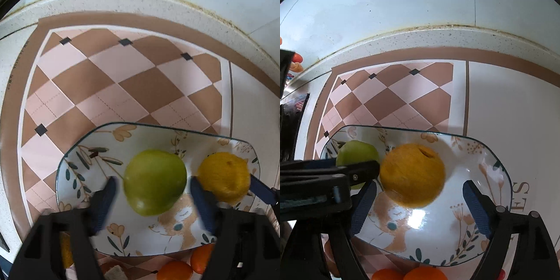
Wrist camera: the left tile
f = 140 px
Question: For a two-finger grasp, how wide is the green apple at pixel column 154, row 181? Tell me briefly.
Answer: About 5.0 cm across.

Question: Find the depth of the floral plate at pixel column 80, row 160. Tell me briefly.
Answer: Estimated at 11.3 cm.

